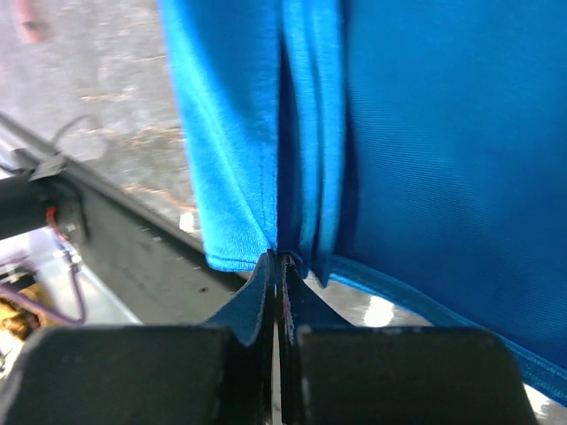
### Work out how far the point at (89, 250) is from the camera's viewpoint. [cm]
roughly 36.9 cm

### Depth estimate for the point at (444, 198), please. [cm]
roughly 11.2 cm

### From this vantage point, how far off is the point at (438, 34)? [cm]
roughly 9.9 cm

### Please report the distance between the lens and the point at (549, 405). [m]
roughly 0.106 m

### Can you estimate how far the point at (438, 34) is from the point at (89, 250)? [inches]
roughly 14.9 in

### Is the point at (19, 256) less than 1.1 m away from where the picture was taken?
yes

